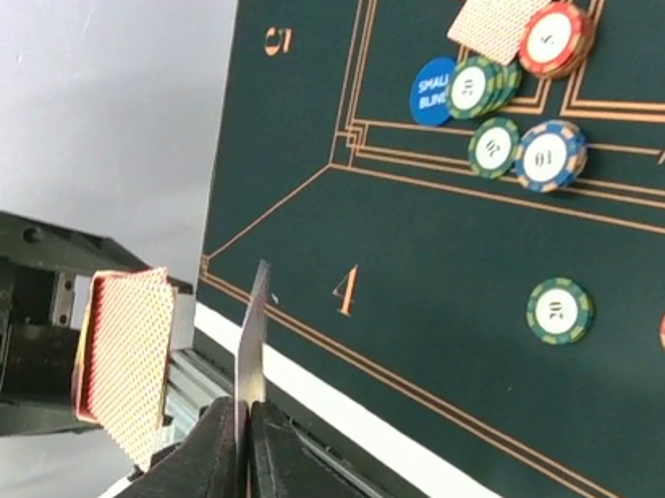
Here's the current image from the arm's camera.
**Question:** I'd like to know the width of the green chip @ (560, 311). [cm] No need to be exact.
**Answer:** about 4 cm

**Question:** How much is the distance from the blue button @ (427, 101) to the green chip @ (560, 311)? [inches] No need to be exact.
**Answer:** about 7 in

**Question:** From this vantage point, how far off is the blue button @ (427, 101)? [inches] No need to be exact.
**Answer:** about 18 in

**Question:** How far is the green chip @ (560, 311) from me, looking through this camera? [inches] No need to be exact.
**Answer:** about 15 in

